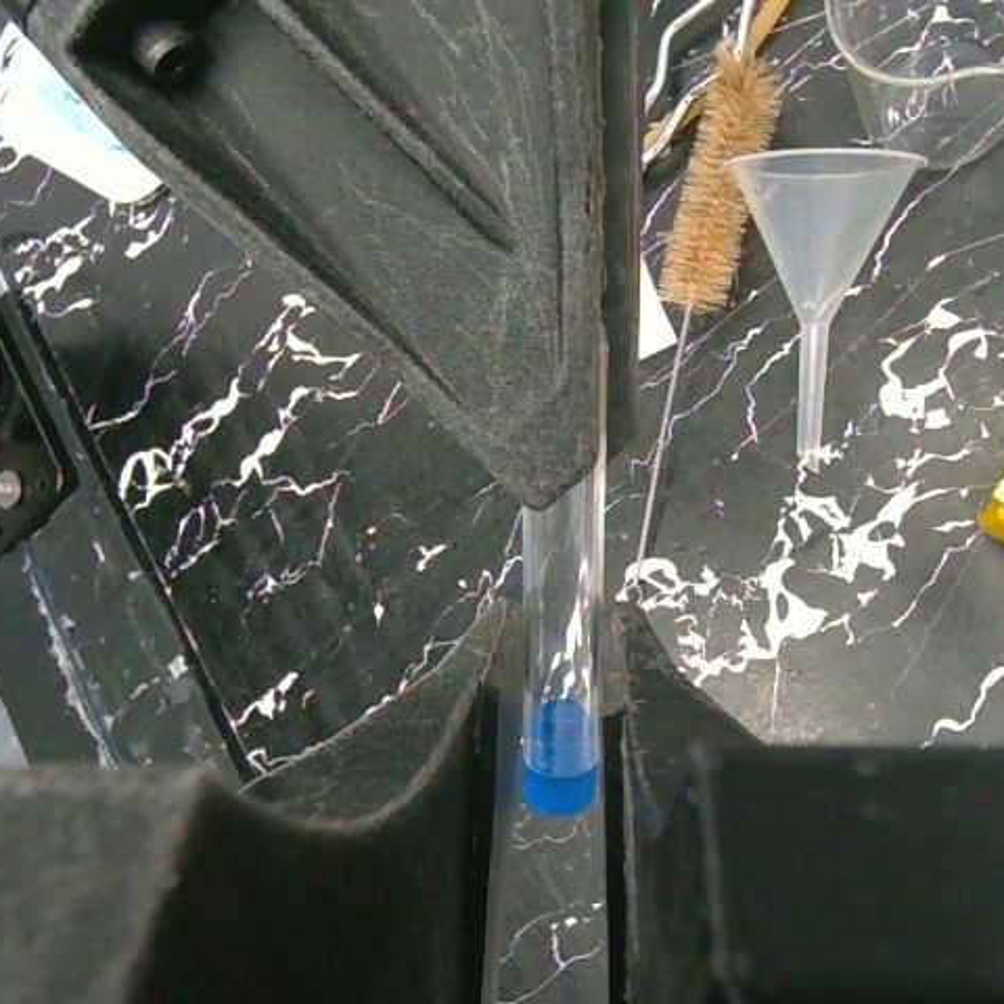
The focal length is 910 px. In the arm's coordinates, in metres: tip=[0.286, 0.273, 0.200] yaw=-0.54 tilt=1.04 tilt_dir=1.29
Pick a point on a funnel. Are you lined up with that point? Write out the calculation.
Funnel: pixel (818, 193)
Spot straight below the gripper: (560, 618)
Error right in the picture ≈ 0.021 m
Error up in the picture ≈ 0.136 m
Picture right, in the arm's axes = (cos(yaw), sin(yaw)) = (cos(-0.54), sin(-0.54)) = (0.858, -0.514)
Picture up, in the arm's axes = (-sin(yaw), cos(yaw)) = (0.514, 0.858)
Move = error right × picture right + error up × picture up = 0.021 × (0.858, -0.514) + 0.136 × (0.514, 0.858) = (0.088, 0.106) m
New position = tip + move = (0.286, 0.273) + (0.088, 0.106) = (0.374, 0.379) m
Distance to move = √(0.088² + 0.106²) = 0.138 m
Lined up (within 0.02 m)? 0.138 ≥ 0.02, so no
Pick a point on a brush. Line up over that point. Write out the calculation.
Brush: pixel (739, 120)
Spot straight below the gripper: (560, 618)
Error right in the picture ≈ -0.007 m (as if seen from straight overhead; perspective puts the point's pixel right of the landing spot)
Error up in the picture ≈ 0.171 m
Picture right, in the arm's axes = (cos(yaw), sin(yaw)) = (cos(-0.54), sin(-0.54)) = (0.858, -0.514)
Picture up, in the arm's axes = (-sin(yaw), cos(yaw)) = (0.514, 0.858)
Move = error right × picture right + error up × picture up = -0.007 × (0.858, -0.514) + 0.171 × (0.514, 0.858) = (0.082, 0.150) m
New position = tip + move = (0.286, 0.273) + (0.082, 0.150) = (0.368, 0.423) m
Distance to move = √(0.082² + 0.150²) = 0.171 m
Lined up before the move (within 0.02 m)? 0.171 ≥ 0.02, so no
